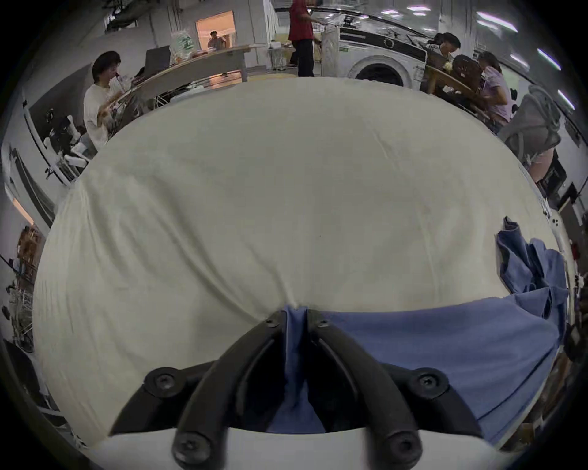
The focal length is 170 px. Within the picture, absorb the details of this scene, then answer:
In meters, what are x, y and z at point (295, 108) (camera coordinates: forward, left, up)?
(0.241, -0.001, 0.212)

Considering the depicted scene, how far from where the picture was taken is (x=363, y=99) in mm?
282

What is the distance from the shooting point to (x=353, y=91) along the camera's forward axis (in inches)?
12.83

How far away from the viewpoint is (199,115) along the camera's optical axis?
0.269m

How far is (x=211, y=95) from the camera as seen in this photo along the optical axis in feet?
1.276

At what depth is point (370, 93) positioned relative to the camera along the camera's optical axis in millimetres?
323

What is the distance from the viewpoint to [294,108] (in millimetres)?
243

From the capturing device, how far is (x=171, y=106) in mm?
423

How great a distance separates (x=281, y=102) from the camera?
0.262 m

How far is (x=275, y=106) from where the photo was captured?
0.250 m
